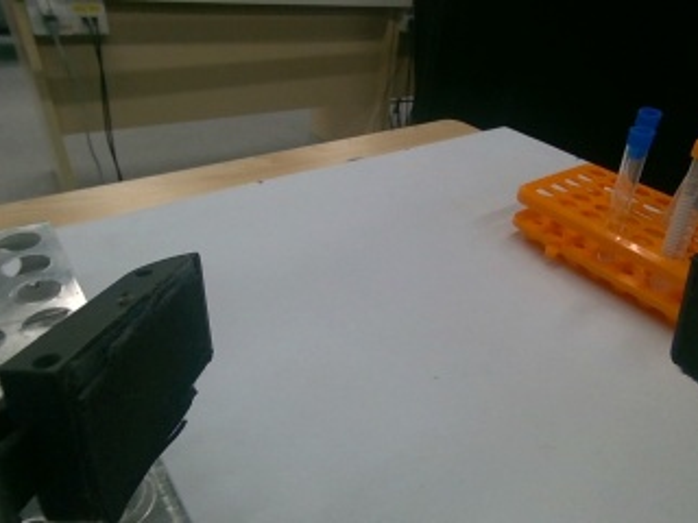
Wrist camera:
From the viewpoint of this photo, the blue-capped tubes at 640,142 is 31.0 centimeters away.
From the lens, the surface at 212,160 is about 209.9 centimeters away.
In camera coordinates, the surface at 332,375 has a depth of 28.3 centimeters.
